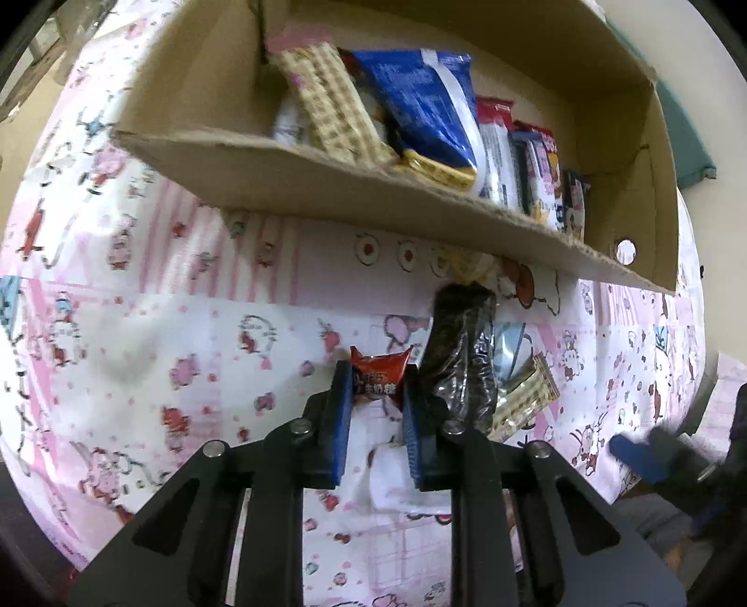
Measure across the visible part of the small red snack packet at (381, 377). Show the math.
Real size ≈ 1.7 cm
Edges: (381, 355), (381, 396)
Size in pixels = 396 - 355 = 41 px
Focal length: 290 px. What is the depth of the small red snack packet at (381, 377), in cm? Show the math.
Depth = focal length * real size / size in pixels = 290 * 1.7 / 41 = 12.0 cm
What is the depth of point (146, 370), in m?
0.10
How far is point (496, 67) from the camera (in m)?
0.16
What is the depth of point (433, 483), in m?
0.06
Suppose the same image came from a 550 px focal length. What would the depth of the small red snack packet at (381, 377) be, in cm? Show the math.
Depth = focal length * real size / size in pixels = 550 * 1.7 / 41 = 22.8 cm
